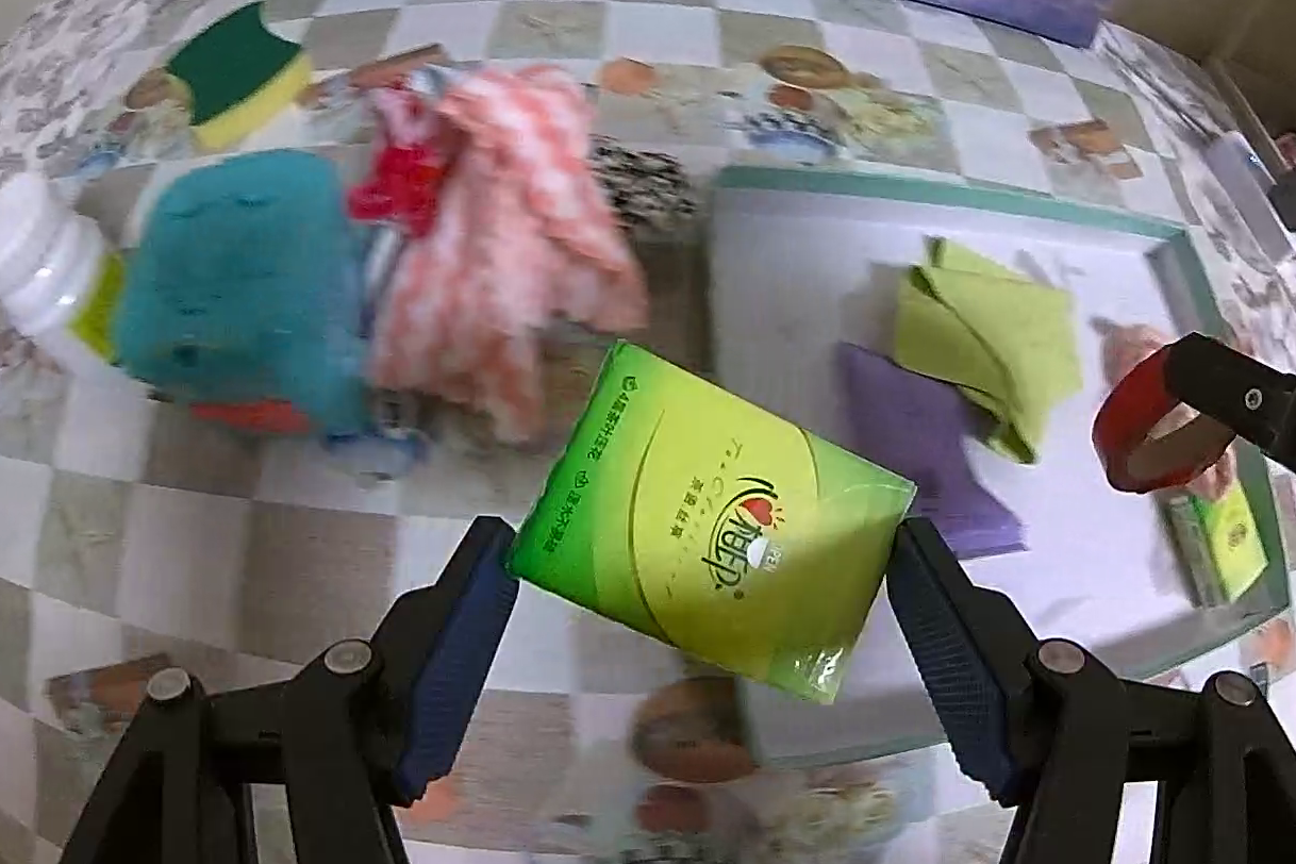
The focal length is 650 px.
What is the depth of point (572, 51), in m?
0.333
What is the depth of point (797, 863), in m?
0.181
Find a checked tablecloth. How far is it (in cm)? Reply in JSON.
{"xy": [169, 533], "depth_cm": 19.6}
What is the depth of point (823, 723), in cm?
20.5
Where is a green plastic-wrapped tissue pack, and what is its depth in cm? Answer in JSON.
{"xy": [717, 517], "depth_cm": 10.7}
